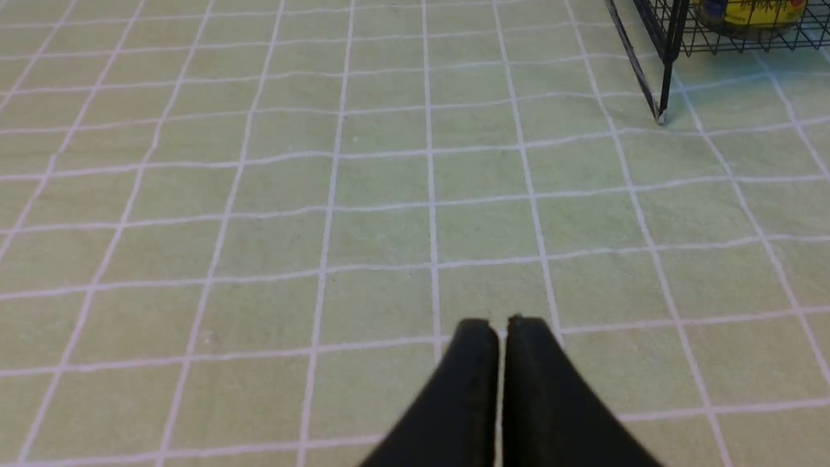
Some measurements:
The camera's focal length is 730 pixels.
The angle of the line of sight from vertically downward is 45°.
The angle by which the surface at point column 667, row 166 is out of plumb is 90°.
